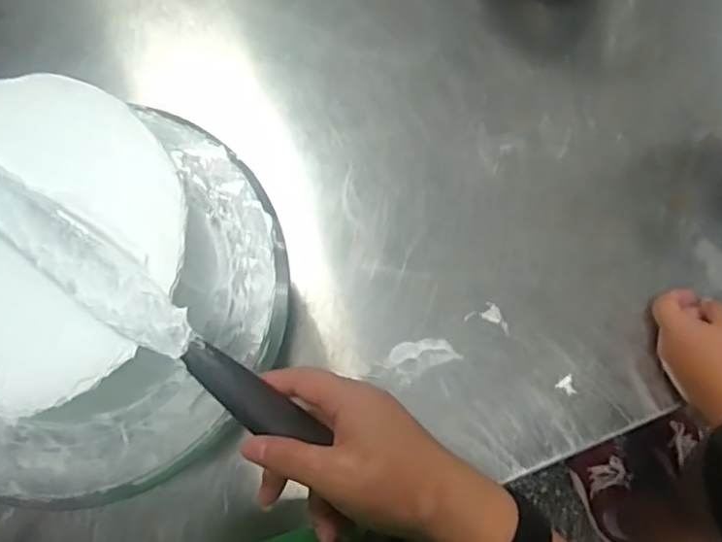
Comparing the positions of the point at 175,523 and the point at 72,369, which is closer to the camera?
the point at 72,369

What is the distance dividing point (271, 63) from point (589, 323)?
405 mm

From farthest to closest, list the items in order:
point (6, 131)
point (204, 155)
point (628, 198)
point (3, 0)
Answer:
point (3, 0)
point (628, 198)
point (204, 155)
point (6, 131)

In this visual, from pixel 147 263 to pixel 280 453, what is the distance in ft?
0.43

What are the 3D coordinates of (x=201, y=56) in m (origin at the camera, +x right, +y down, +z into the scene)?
(-0.165, -0.221, 0.674)

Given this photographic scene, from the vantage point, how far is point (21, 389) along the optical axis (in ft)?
1.14

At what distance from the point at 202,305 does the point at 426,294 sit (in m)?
0.23

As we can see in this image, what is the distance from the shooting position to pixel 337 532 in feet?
1.10

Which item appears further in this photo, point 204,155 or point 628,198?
point 628,198

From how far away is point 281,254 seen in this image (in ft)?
1.59

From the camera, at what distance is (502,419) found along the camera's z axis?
0.57m

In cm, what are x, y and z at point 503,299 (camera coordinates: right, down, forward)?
(13.1, 2.6, 60.5)

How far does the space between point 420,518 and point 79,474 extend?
247 mm

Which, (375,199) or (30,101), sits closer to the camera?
(30,101)

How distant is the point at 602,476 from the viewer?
1214mm

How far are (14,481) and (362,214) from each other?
360 mm

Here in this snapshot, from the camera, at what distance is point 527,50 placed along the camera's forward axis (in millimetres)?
694

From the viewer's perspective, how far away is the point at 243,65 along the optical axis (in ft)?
2.19

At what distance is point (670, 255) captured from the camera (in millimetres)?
614

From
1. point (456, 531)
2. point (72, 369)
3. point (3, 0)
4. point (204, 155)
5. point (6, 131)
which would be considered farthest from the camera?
point (3, 0)

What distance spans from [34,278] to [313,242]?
29.5cm

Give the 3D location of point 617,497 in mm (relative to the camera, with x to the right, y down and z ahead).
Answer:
(464, 409, 1183)

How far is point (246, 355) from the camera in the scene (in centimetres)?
45.1
